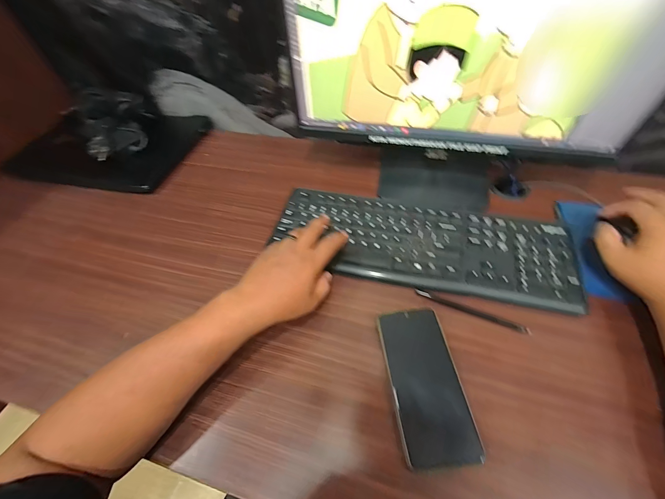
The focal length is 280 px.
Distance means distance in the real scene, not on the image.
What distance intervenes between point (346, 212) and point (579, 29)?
35.1cm

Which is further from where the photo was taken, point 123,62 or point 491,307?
point 123,62

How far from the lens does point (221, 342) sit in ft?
0.956

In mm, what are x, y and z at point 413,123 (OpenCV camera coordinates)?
(127, -199, 446)

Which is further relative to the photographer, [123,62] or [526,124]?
[123,62]

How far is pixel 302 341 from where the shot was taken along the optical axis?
0.366 meters

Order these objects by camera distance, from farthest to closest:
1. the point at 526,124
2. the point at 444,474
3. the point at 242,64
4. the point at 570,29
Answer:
the point at 242,64, the point at 526,124, the point at 570,29, the point at 444,474

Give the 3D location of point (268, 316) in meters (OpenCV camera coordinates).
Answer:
(-0.070, 0.073, 0.309)

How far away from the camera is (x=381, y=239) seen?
0.430 metres

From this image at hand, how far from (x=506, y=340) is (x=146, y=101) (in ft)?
2.916

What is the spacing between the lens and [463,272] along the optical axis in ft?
1.274

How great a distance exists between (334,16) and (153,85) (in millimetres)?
533

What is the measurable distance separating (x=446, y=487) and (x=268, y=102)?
69.3 cm

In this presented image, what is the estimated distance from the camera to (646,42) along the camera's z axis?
12.51 inches

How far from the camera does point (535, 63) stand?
0.355 meters

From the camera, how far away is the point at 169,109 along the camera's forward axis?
2.367 feet

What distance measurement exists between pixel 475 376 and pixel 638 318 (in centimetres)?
22.6

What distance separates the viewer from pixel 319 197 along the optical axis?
49.1 cm

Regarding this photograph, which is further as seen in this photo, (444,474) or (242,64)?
(242,64)

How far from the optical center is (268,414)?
1.059 feet

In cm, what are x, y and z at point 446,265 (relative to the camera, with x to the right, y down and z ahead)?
(15.9, 2.2, 39.5)

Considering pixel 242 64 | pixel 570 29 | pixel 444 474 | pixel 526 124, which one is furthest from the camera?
pixel 242 64

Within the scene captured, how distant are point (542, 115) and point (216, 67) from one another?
0.590m
